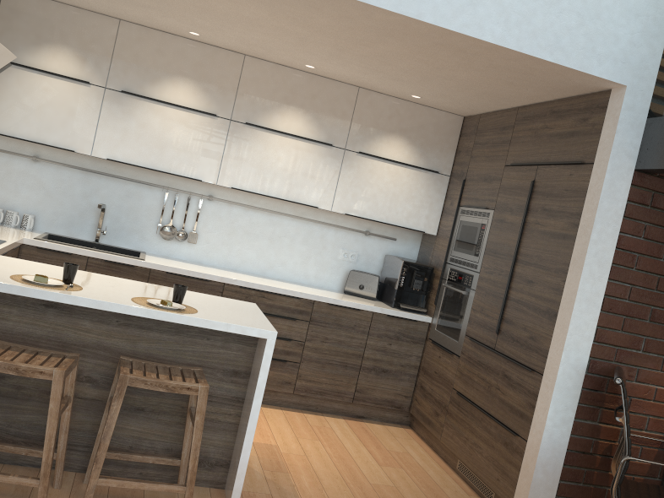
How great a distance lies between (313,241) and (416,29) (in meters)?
2.54

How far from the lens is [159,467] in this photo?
3610 mm

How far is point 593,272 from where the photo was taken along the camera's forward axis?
12.4ft

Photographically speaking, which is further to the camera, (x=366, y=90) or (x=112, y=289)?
(x=366, y=90)

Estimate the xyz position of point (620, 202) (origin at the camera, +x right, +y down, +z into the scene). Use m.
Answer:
(1.48, -0.24, 3.79)

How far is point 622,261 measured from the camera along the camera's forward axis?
3823 mm

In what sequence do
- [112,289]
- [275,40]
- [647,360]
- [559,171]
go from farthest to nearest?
[275,40]
[559,171]
[647,360]
[112,289]

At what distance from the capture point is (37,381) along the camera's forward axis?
345 centimetres

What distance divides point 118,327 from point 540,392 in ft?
7.09

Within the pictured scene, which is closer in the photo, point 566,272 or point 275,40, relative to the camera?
point 566,272

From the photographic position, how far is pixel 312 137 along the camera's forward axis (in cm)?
550

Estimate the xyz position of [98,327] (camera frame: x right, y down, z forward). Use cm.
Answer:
(-107, 36, 349)

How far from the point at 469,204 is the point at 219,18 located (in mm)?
2141

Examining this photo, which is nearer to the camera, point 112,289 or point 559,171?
point 112,289

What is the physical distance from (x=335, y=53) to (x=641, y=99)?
182 cm

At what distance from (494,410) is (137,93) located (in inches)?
125

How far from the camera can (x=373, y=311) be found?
5.44 metres

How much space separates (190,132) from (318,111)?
0.93 metres

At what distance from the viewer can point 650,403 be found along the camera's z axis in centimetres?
394

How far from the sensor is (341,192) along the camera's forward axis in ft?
18.3

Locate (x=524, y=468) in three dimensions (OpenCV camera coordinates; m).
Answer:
(1.02, 1.16, 3.92)

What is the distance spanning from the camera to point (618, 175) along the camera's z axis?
3769 millimetres

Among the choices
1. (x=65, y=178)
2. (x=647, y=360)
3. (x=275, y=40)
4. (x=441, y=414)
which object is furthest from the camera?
(x=65, y=178)
